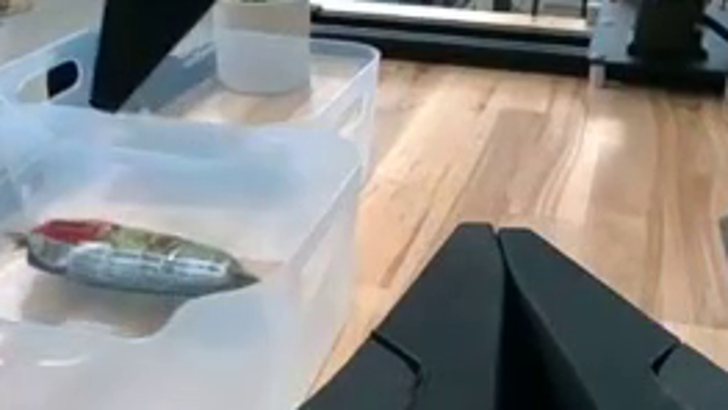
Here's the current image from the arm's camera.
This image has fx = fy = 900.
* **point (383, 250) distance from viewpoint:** 49.4 cm
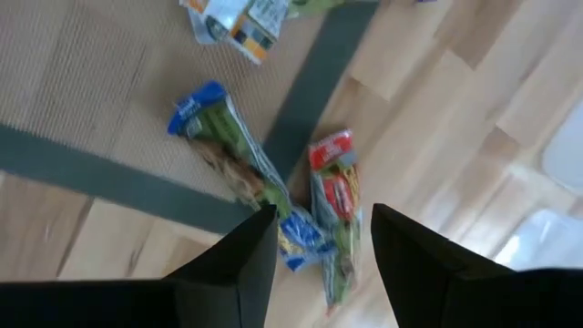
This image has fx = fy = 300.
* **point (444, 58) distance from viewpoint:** 19.0 cm
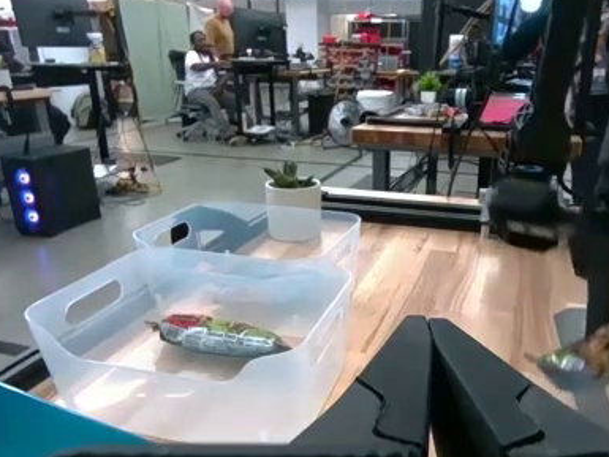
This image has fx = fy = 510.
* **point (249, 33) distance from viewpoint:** 502.6 cm
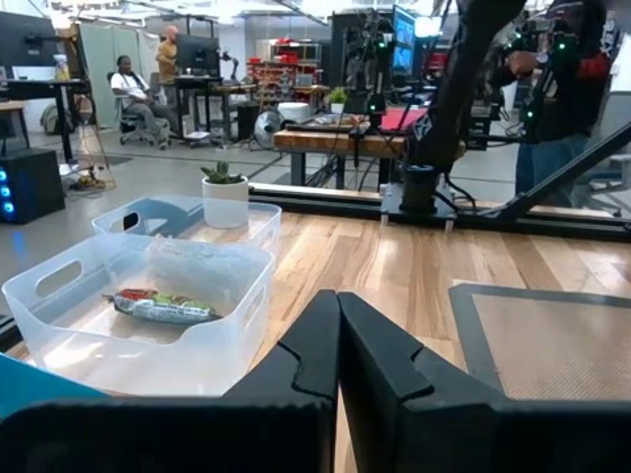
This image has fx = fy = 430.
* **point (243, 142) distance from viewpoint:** 511.5 cm
